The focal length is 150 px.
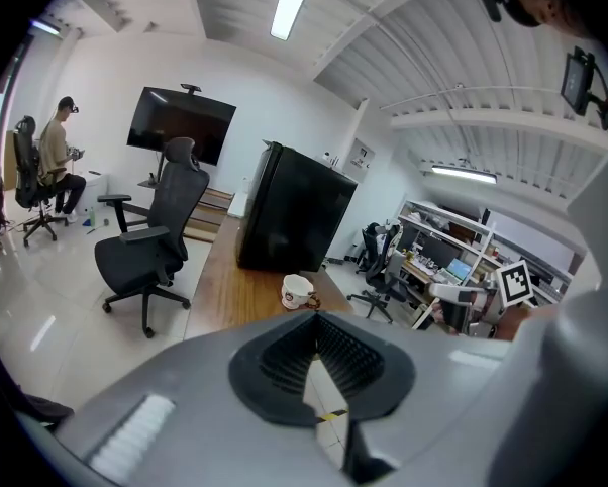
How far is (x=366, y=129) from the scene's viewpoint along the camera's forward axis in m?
1.95

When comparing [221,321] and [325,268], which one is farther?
[325,268]

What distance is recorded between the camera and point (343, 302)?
0.64 m

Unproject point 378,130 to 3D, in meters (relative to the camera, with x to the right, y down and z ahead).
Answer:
(1.226, -1.884, 2.016)

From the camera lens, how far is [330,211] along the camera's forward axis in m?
0.61

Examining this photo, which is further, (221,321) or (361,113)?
(361,113)

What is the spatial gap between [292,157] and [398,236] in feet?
5.36

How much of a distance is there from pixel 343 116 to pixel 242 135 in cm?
155.8

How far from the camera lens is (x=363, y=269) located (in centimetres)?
295.7

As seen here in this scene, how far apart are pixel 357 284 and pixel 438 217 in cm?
293.9

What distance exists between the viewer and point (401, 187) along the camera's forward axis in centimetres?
282.3

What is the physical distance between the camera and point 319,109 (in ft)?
5.82

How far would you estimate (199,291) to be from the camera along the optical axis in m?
0.41

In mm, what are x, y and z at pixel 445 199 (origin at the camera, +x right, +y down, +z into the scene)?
(3681, -1118, 2968)

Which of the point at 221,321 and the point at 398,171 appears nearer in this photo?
the point at 221,321

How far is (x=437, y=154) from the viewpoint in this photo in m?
2.15

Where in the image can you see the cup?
[297,292]

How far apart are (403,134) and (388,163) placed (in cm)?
73.0
